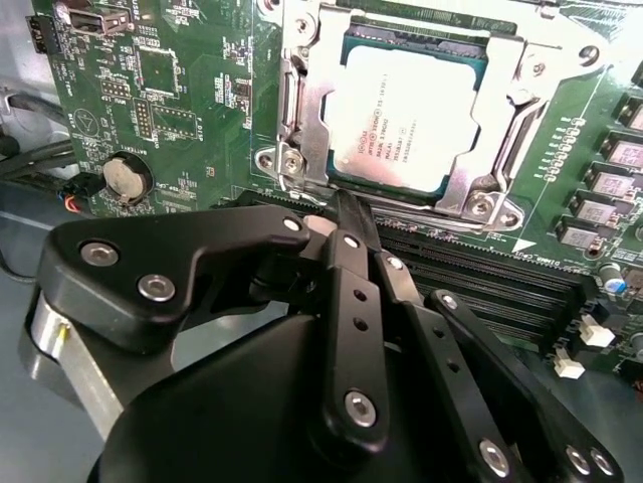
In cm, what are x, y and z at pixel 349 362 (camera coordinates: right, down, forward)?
(0.5, 2.2, 7.2)

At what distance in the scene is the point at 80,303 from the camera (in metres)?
0.069

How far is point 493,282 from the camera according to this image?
159mm

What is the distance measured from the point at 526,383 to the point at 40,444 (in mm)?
149

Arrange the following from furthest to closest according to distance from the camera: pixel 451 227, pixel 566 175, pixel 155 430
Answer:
pixel 451 227 > pixel 566 175 > pixel 155 430

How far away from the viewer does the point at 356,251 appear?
0.117 metres

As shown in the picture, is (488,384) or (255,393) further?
(488,384)

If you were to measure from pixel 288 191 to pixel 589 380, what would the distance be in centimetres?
15.3

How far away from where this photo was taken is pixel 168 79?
15.1cm

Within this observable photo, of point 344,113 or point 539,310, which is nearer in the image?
point 344,113

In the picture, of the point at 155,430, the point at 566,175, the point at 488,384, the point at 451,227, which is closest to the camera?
the point at 155,430

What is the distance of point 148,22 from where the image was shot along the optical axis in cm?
14.1

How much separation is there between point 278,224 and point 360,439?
2.51 inches

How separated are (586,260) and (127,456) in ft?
0.516

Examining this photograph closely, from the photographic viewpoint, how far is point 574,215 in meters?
0.133

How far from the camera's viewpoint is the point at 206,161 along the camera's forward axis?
168mm

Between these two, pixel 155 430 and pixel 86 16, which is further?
pixel 86 16

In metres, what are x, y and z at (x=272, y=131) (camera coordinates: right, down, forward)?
(-0.018, -0.041, 0.151)

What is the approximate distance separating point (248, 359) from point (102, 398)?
0.025m

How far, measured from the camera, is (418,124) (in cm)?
12.7

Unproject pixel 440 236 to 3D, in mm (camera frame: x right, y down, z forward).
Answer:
(47, -1, 157)

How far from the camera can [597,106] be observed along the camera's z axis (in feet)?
0.386

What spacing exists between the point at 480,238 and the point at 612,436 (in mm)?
91
